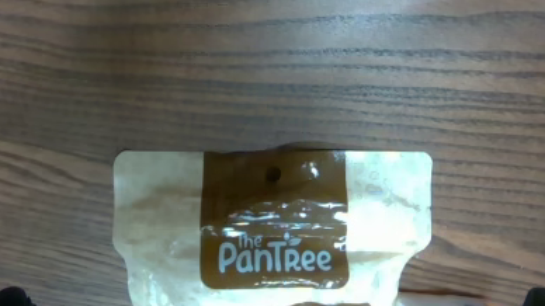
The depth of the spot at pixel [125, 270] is 24cm.
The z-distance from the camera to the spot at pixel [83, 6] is 20cm.
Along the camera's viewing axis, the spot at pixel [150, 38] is 21cm out.
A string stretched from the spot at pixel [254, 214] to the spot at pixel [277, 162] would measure 3cm.
